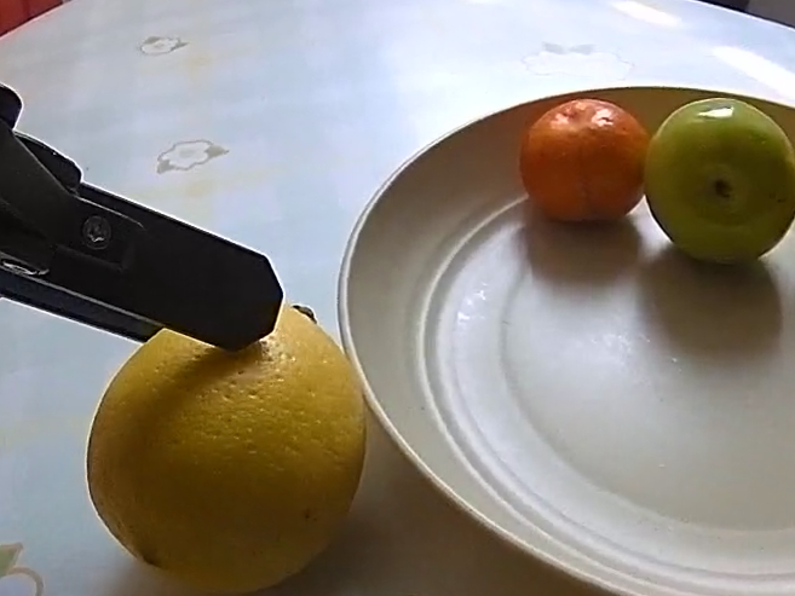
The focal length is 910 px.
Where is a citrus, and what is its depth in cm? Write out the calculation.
Position in the image: (225, 453)
Endpoints: (88, 489), (366, 425)
Size in the image = √((366 - 88)² + (489 - 425)²) = 285 px
Physical size ≈ 5.5 cm
Distance = focal length × physical size / size in the image = 910 × 5.5 / 285 = 17.6 cm
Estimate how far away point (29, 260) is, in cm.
13.9
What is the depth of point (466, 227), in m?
0.260
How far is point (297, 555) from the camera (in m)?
0.172
